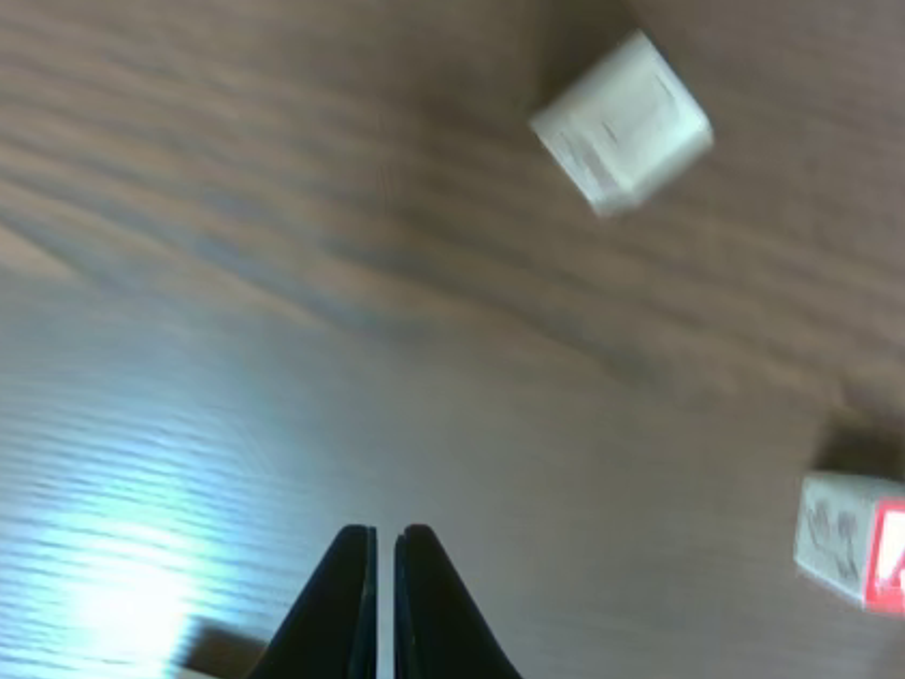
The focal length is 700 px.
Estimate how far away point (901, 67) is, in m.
0.221
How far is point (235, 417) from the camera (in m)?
0.209
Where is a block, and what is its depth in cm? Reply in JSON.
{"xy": [622, 129], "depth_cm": 18.4}
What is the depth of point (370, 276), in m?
0.211
